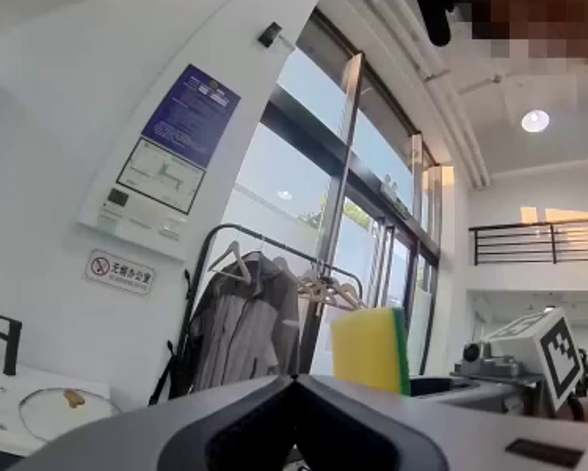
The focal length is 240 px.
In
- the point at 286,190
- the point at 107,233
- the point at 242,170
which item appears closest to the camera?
the point at 107,233

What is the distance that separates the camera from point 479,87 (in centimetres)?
329.4

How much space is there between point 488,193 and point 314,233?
4.616 metres

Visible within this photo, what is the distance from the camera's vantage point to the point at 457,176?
13.457 feet

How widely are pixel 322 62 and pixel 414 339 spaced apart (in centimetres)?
380.7

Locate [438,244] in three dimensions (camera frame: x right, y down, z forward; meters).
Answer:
(2.435, 0.118, 3.632)

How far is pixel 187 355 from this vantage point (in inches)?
33.57

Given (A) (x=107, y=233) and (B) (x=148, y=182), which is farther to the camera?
(B) (x=148, y=182)

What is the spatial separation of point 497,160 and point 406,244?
3.279 metres

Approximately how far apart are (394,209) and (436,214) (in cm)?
185.3

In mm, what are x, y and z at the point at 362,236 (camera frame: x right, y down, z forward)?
(700, 4, 2347)

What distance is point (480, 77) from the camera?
122.01 inches

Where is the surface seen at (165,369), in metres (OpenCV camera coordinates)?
(-0.511, 0.523, 0.779)

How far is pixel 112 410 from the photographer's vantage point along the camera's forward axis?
1.731ft

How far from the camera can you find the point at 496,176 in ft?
13.088

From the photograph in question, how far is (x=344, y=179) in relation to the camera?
204.6 centimetres

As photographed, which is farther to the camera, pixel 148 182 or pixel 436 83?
pixel 436 83

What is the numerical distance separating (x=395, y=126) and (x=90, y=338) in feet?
14.106

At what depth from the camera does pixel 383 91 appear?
326.3cm

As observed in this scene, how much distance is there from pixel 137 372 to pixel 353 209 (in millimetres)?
2132

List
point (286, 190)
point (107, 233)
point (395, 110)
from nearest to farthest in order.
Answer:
point (107, 233) → point (286, 190) → point (395, 110)

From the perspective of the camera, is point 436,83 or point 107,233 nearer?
point 107,233

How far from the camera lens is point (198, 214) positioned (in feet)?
3.122
